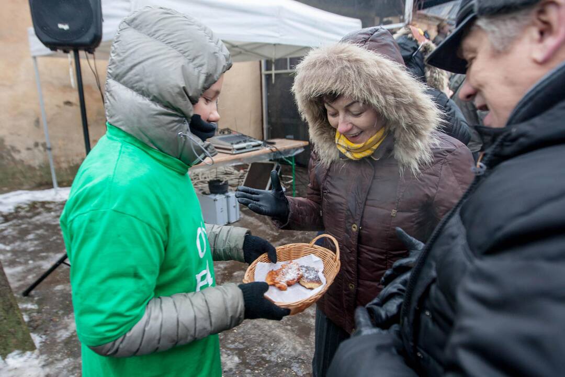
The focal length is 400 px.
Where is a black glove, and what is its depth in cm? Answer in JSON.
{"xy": [403, 262], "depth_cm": 82.1}
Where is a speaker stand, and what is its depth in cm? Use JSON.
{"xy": [87, 151], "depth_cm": 185.0}
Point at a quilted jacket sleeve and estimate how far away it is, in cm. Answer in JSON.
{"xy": [179, 321], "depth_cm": 72.6}
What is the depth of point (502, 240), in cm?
45.8
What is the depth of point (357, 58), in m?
1.003
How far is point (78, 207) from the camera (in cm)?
68.6
